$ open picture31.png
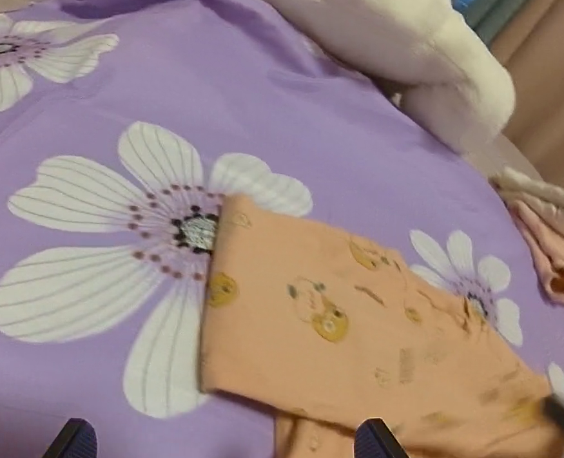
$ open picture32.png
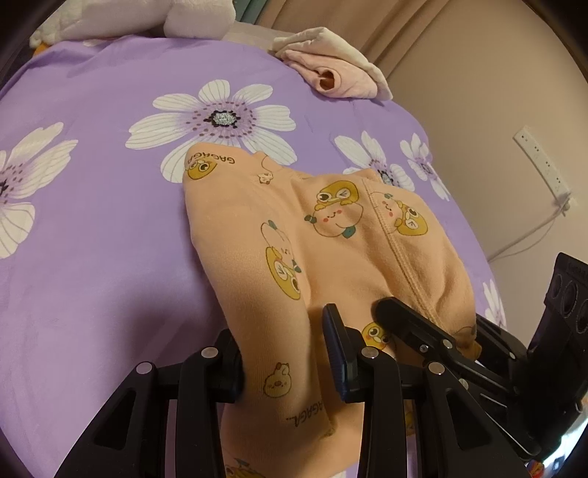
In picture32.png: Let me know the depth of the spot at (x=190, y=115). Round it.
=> 24 centimetres.
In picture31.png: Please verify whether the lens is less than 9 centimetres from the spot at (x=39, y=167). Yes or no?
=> No.
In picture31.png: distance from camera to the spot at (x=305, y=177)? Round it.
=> 39 centimetres.
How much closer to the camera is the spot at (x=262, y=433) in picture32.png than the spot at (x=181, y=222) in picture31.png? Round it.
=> 19 centimetres.
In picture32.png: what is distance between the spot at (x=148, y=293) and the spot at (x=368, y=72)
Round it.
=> 60 centimetres.
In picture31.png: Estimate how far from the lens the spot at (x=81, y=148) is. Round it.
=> 25 centimetres.
